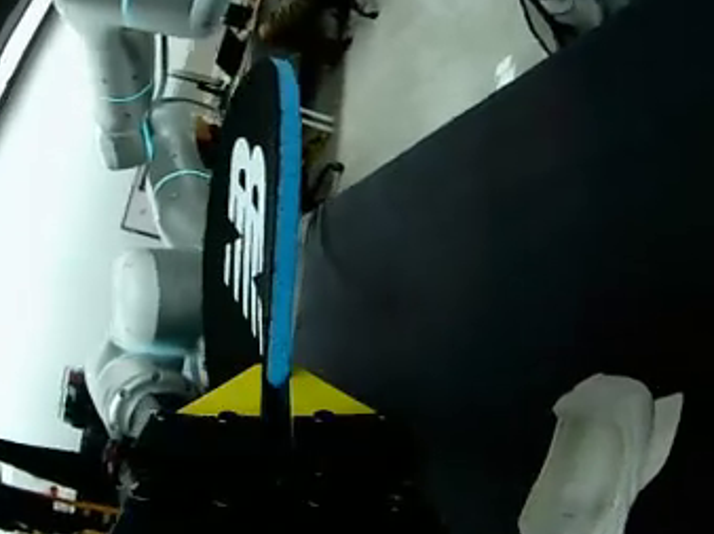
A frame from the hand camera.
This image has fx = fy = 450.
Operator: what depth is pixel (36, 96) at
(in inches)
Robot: about 100.9 in
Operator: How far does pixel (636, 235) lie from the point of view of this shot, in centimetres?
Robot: about 35.8 cm
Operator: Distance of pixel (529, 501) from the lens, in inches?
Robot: about 11.5 in
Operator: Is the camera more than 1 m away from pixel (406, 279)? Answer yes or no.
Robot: no
